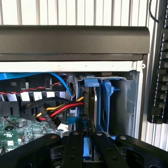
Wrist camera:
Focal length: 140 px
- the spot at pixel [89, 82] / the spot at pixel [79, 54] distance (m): 0.036
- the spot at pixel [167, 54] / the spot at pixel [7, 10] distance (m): 0.348
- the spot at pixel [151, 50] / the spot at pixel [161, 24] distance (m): 0.057
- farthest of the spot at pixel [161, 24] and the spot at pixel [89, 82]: spot at pixel [161, 24]
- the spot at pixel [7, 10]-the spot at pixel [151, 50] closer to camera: spot at pixel [7, 10]
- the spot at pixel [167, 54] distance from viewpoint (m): 0.293
